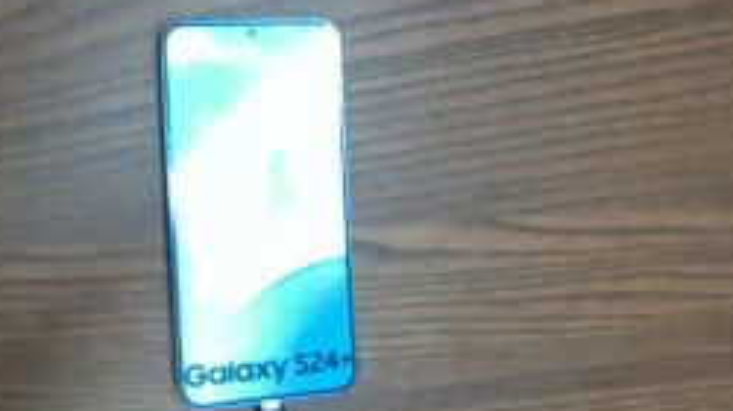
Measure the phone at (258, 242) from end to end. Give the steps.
Physical size ≈ 15.6 cm
Endpoints: (248, 21), (266, 397)
Size in pixels = sqrt((266 - 248)^2 + (397 - 21)^2) = 376 px
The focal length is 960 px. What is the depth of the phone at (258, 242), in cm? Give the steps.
Depth = focal length * physical size / size in pixels = 960 * 15.6 / 376 = 39.8 cm
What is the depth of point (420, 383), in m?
0.42
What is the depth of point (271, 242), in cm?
39.9
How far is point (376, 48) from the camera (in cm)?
42.5
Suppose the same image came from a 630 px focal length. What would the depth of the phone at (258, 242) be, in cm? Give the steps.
Depth = focal length * physical size / size in pixels = 630 * 15.6 / 376 = 26.1 cm
